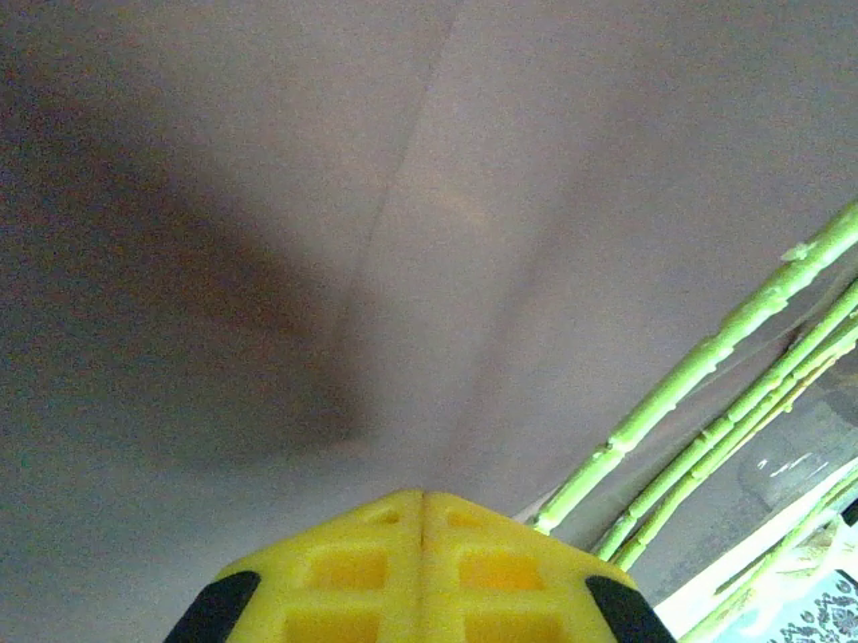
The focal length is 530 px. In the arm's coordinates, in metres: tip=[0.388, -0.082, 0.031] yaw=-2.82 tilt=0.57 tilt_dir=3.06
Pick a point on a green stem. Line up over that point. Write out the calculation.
Green stem: at (814, 255)
Spot straight below the gripper: (380, 451)
Error right in the image ≈ 0.128 m
Error up in the image ≈ 0.012 m
Image right, in the arm's axes = (cos(yaw), sin(yaw)) = (cos(-2.82), sin(-2.82)) = (-0.949, -0.316)
Image up, in the arm's axes = (-sin(yaw), cos(yaw)) = (0.316, -0.949)
Move = error right × image right + error up × image up = 0.128 × (-0.949, -0.316) + 0.012 × (0.316, -0.949) = (-0.118, -0.052) m
New position = tip + move = (0.388, -0.082) + (-0.118, -0.052) = (0.270, -0.134) m
Distance to move = √((-0.118)² + (-0.052)²) = 0.129 m
Lined up already (within 0.02 m)? 0.129 ≥ 0.02, so no
